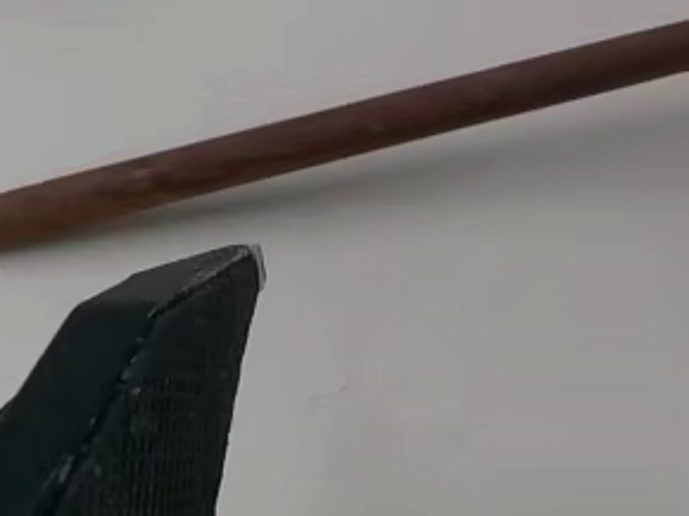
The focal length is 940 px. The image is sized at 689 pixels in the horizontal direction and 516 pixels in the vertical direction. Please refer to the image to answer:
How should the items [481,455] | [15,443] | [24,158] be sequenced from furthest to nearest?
[24,158] > [481,455] > [15,443]

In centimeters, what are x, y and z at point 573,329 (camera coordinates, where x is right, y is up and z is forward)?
(5.0, -1.6, 20.1)

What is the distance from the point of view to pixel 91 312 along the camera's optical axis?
8.1cm

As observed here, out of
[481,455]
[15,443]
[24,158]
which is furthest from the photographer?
[24,158]

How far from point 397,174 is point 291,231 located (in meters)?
0.03

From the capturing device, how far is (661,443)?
0.613 ft

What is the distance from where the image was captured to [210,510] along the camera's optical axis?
9.2 cm

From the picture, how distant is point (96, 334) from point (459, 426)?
0.407 ft

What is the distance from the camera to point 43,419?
0.227 feet

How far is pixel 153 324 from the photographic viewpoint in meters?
0.08

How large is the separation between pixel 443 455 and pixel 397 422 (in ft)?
0.04

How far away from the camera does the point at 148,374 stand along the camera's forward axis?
7.5 cm

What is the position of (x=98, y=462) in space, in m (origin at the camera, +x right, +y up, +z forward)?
(-0.016, -0.014, 0.068)

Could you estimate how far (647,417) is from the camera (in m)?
0.19

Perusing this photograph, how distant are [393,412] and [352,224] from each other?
0.152ft

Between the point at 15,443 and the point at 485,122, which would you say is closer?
the point at 15,443

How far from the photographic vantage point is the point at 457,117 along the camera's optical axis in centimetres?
20.5

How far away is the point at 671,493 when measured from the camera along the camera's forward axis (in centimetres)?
18.0

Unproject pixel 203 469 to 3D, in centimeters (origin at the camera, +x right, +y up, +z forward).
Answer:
(-1.2, -1.9, 9.0)

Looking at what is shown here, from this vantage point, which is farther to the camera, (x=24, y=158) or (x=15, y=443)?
(x=24, y=158)

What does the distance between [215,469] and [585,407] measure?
0.12 meters

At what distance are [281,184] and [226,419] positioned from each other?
132 mm

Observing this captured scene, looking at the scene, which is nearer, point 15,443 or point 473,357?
point 15,443
